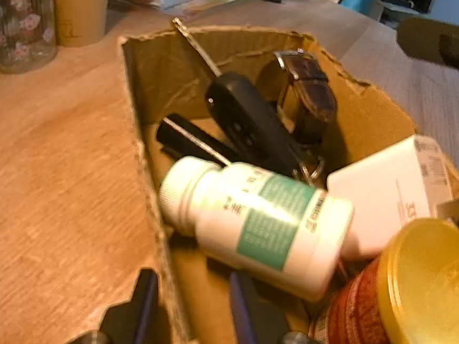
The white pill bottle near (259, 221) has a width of 4.0 centimeters.
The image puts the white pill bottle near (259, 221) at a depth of 11.8 centimeters.
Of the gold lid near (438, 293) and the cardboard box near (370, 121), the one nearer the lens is the gold lid.
